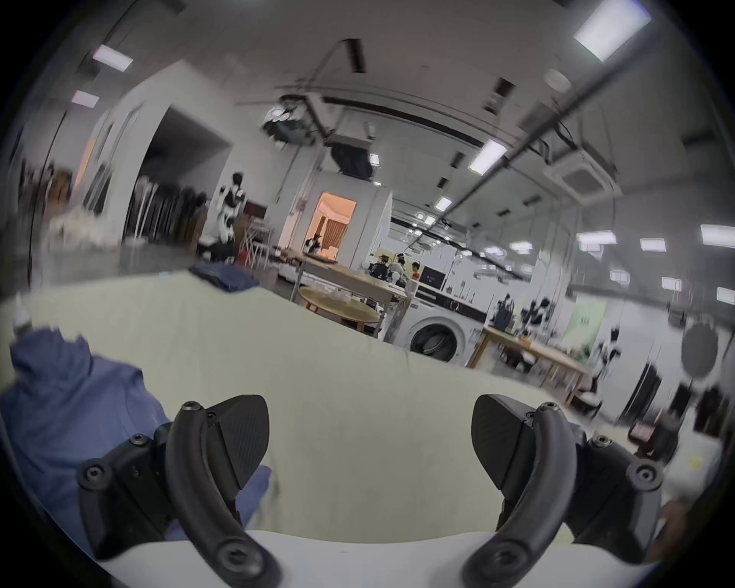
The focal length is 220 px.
How far does the camera sit from pixel (458, 474) (centimetres)? Leave out the unit. Answer: 32
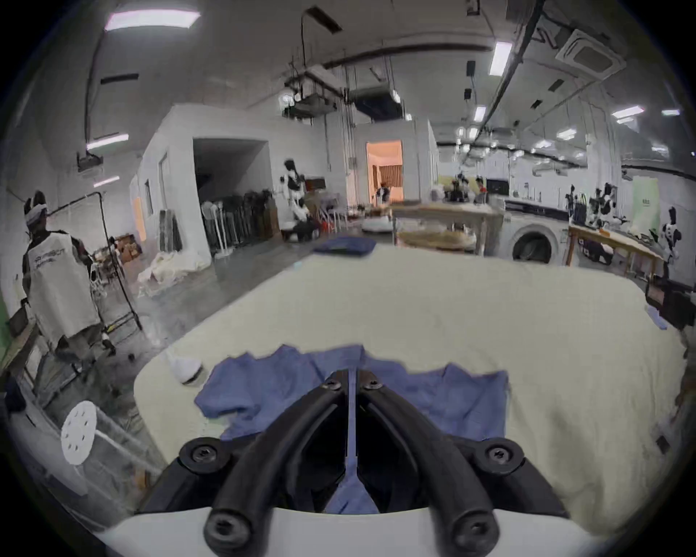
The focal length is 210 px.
How far does the camera sit from pixel (378, 151) (centimetres)? Leave out the unit. Answer: 593
